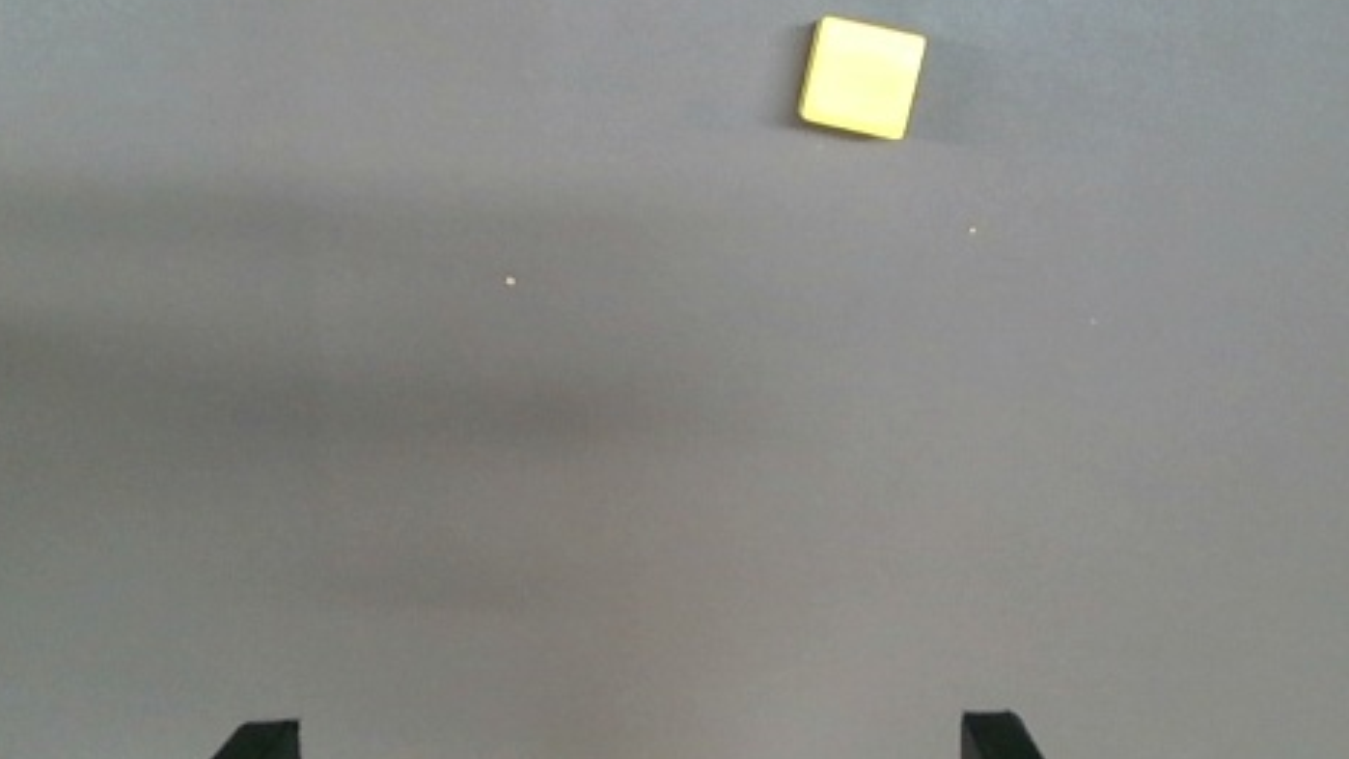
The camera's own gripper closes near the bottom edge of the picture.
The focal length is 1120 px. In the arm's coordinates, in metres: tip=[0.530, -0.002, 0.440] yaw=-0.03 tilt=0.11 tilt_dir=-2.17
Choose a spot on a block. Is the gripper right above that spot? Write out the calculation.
Block: pixel (861, 76)
Spot straight below the gripper: (729, 266)
Offset right in the picture ≈ 0.064 m
Offset up in the picture ≈ 0.098 m
Picture right, in the arm's axes = (cos(yaw), sin(yaw)) = (cos(-0.03), sin(-0.03)) = (1.000, -0.030)
Picture up, in the arm's axes = (-sin(yaw), cos(yaw)) = (0.030, 1.000)
Move = offset right × picture right + offset up × picture up = 0.064 × (1.000, -0.030) + 0.098 × (0.030, 1.000) = (0.067, 0.096) m
Goal = tip + move = (0.530, -0.002) + (0.067, 0.096) = (0.597, 0.094) m
Distance to move = √(0.067² + 0.096²) = 0.117 m
Lined up (within 0.02 m)? 0.117 ≥ 0.02, so no
